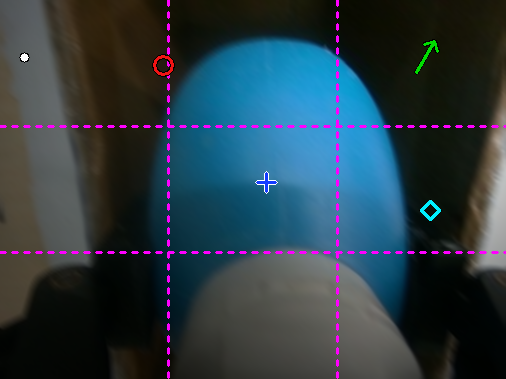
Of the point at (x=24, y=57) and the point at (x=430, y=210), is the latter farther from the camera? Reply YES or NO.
NO

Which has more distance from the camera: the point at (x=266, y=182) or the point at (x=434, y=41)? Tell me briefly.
The point at (x=434, y=41) is more distant.

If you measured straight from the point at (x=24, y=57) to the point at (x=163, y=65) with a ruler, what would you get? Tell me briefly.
About 0.140 m, straight-line.

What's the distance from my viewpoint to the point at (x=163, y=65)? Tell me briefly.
About 0.152 m.

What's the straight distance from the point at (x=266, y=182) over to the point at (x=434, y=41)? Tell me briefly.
They're about 0.069 m apart.

